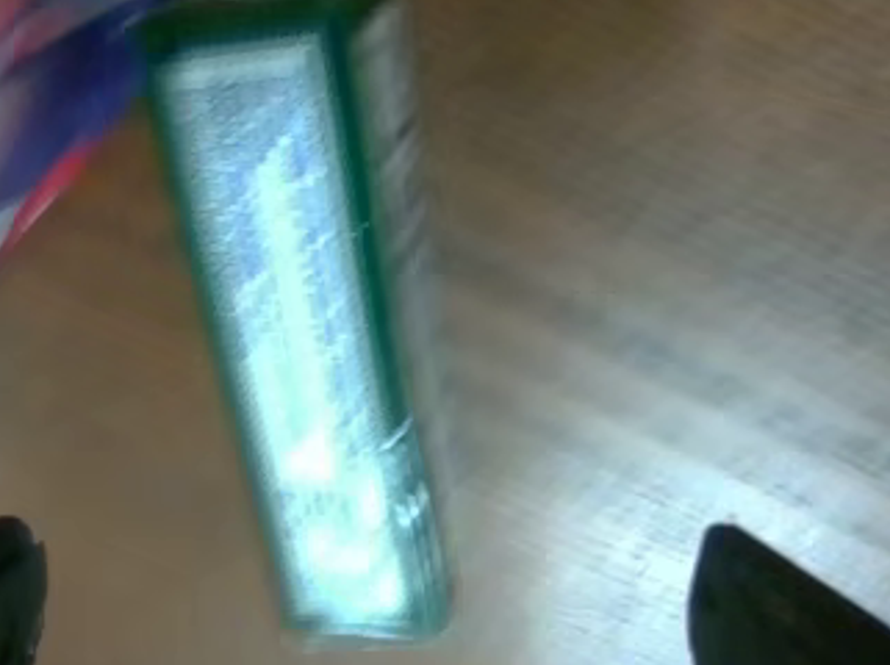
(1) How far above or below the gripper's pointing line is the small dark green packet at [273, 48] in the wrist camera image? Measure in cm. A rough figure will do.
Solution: 5 centimetres up
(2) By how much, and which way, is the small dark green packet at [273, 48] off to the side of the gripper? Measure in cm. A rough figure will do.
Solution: 1 centimetre to the left
